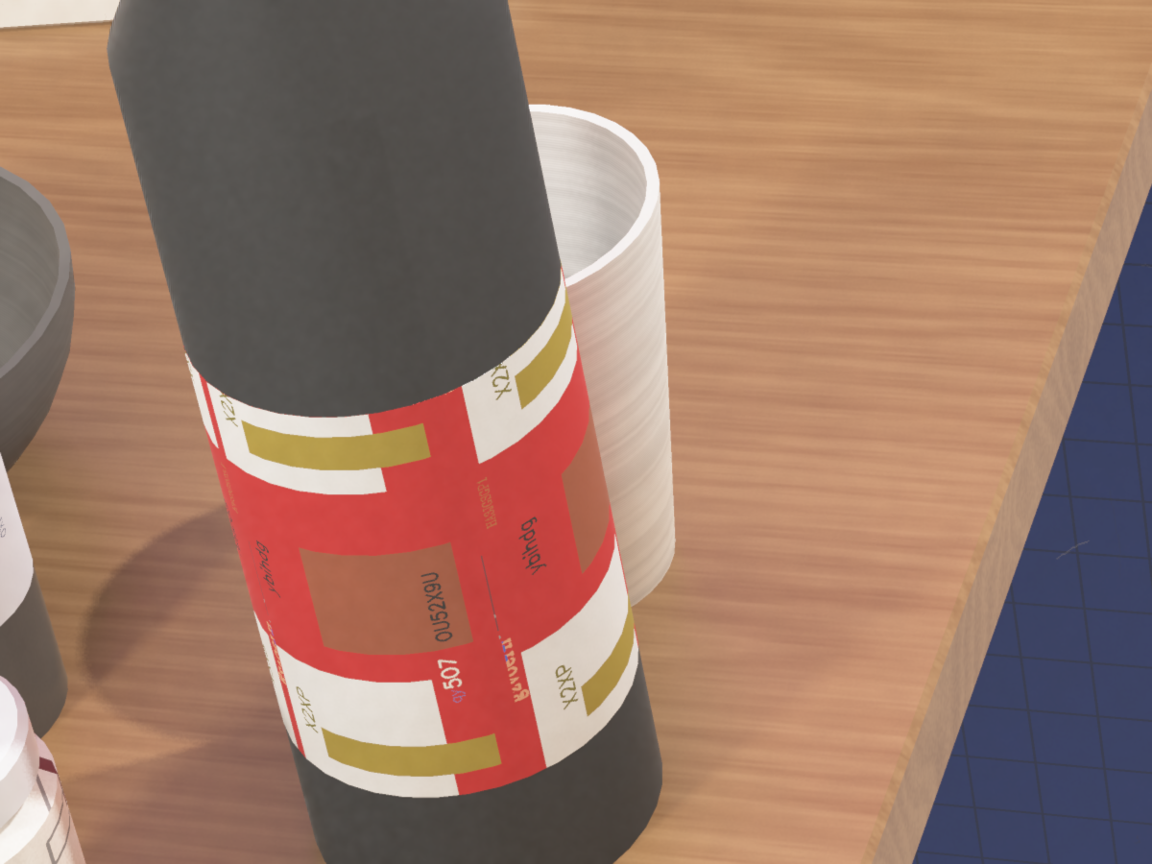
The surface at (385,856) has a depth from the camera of 1146 mm.
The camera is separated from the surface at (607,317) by 1166 mm.
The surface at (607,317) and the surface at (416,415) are 119 mm apart.
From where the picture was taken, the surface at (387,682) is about 1106 mm away.
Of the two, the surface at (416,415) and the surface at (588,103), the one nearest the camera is the surface at (416,415).
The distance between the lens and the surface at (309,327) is 1042 mm.
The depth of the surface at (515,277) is 1057 mm.
